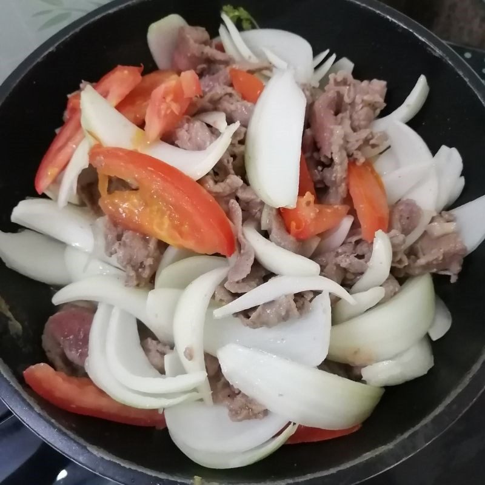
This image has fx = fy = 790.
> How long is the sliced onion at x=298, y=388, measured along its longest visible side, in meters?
around 0.065 meters
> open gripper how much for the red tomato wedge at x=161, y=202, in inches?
around 1.2 inches
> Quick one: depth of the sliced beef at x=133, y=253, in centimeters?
around 34.4 centimeters
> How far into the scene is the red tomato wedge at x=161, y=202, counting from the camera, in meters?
around 0.334 meters
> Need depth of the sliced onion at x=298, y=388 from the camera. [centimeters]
around 31.9 centimeters
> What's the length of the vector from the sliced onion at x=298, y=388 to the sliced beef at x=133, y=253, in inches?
around 3.6 inches
